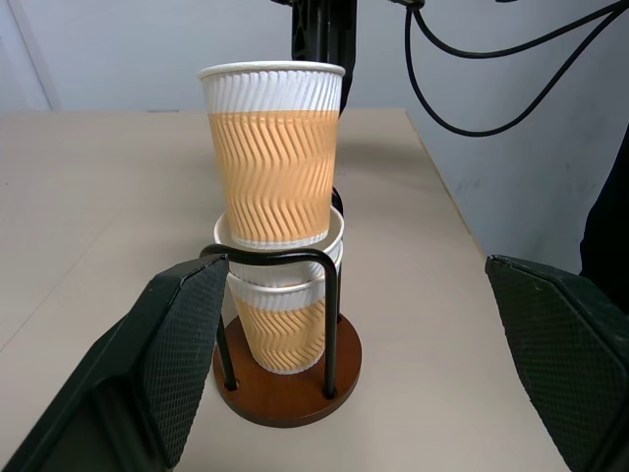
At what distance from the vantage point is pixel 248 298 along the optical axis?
207 millimetres

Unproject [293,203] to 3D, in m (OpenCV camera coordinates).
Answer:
(-0.009, -0.016, 0.181)

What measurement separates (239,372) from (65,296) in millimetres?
190

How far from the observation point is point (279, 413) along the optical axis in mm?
227

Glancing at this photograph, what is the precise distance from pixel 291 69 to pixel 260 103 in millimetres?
18

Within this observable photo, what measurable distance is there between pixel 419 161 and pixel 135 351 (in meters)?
0.509

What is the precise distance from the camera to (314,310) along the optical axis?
215 millimetres

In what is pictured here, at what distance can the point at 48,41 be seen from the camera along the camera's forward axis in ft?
2.599

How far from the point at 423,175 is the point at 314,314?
334 mm

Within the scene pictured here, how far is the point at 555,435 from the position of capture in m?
0.074

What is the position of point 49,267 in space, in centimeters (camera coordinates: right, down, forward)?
(-25.1, 3.0, 36.4)

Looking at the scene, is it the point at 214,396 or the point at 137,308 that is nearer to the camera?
the point at 137,308

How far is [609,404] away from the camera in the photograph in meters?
0.060

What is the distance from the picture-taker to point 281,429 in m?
0.237

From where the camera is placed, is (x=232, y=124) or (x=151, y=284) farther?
(x=232, y=124)

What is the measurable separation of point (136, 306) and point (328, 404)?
187mm

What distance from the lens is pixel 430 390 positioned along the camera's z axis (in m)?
0.251

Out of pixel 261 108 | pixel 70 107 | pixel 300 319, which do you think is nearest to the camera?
pixel 261 108

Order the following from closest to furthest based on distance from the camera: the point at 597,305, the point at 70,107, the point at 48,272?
the point at 597,305 → the point at 48,272 → the point at 70,107

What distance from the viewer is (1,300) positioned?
330 millimetres

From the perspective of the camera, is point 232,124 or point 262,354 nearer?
point 232,124

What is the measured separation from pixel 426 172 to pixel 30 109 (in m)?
0.888

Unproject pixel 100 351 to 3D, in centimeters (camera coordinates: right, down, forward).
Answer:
(-3.4, 1.9, 6.2)
